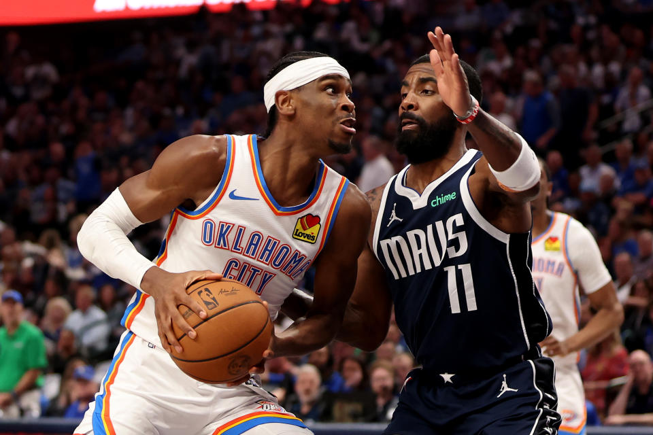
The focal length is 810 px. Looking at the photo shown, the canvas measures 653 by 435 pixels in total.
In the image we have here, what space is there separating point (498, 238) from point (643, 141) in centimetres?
738

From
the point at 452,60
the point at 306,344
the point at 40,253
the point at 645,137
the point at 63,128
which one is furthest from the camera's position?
the point at 63,128

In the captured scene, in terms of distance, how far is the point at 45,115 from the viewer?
16.4 metres

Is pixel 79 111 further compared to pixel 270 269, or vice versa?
pixel 79 111

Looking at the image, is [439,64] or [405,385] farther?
[405,385]

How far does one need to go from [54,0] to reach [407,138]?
50.5ft

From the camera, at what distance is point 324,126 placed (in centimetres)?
364

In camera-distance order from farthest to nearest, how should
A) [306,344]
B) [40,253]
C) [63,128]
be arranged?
[63,128] > [40,253] > [306,344]

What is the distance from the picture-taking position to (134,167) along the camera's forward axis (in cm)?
1334

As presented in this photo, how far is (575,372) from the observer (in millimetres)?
5652

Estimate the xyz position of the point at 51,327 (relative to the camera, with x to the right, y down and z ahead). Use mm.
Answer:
(-3539, 1413, 10477)

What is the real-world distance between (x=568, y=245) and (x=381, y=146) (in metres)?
4.70

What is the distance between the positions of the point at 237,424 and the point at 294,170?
1.14m

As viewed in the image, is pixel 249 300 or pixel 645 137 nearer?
pixel 249 300

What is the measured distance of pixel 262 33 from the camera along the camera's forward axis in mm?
15750

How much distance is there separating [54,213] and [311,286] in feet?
18.2

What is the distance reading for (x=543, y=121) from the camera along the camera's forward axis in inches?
434

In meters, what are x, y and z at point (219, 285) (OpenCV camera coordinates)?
(-0.41, 0.26, 3.13)

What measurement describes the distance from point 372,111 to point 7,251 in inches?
227

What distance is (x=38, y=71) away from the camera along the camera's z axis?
1695 centimetres

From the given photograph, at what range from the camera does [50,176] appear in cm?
1411

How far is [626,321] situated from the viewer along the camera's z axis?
7703 millimetres

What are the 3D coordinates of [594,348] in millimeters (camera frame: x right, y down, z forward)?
(2421, 1184, 7367)
